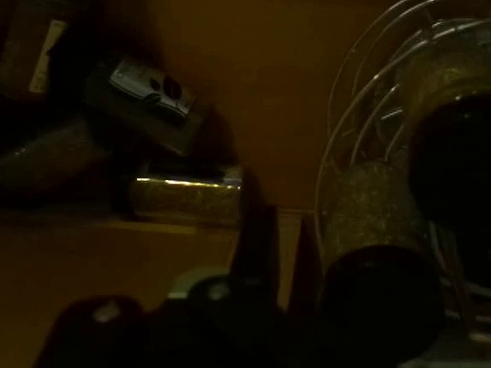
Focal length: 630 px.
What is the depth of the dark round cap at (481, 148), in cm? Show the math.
Physical size ≈ 4.3 cm
Endpoints: (481, 95), (481, 231)
Size in pixels = 231 - 95 = 136 px
Distance from the camera = focal length × physical size / size in pixels = 630 × 4.3 / 136 = 19.9 cm
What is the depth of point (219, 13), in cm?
41.6
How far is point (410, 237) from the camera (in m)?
0.235
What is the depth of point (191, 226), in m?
0.442
